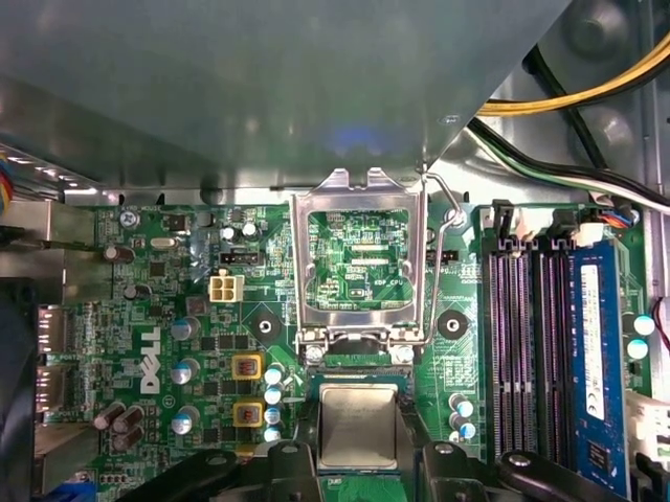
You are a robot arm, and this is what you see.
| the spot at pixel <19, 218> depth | 14.1 cm. |
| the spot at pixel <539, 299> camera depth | 16.3 cm. |
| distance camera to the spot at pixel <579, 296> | 15.4 cm. |
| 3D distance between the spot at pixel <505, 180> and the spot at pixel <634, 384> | 9.9 cm. |
